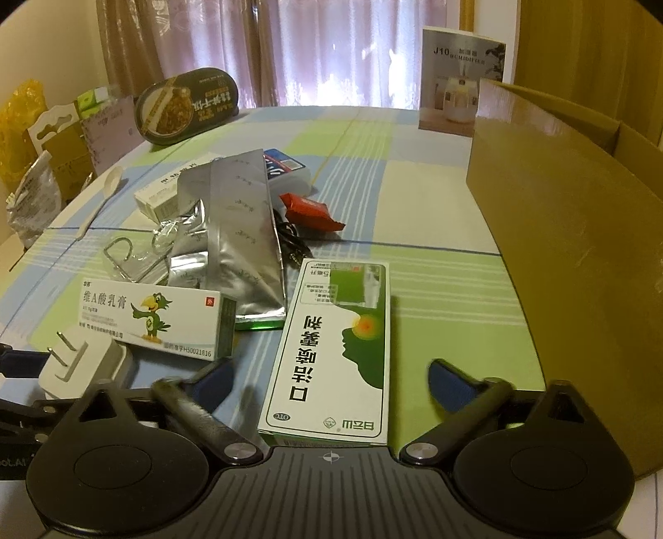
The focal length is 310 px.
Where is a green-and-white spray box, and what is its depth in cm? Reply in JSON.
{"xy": [331, 353], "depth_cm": 14.9}
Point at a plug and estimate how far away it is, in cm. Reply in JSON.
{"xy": [83, 365], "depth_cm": 14.2}
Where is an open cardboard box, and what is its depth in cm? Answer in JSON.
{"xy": [580, 248], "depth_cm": 12.3}
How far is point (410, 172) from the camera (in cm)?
34.7
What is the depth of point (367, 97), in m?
1.25
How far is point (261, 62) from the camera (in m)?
1.14
